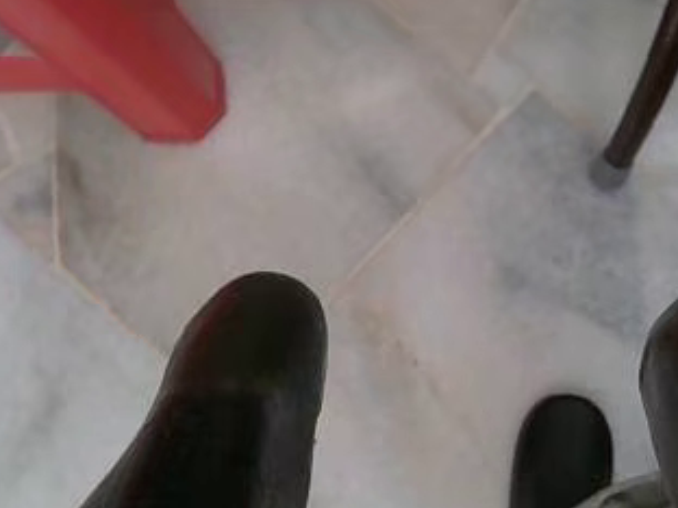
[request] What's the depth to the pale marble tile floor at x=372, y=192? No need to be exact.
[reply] approx. 668 mm
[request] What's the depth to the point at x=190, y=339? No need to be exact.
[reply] approx. 92 mm
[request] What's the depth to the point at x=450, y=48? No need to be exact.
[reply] approx. 673 mm
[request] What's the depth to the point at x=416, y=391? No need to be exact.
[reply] approx. 645 mm
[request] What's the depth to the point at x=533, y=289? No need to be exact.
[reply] approx. 643 mm
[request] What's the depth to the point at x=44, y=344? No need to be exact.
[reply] approx. 687 mm
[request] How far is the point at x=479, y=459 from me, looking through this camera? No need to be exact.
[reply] approx. 632 mm
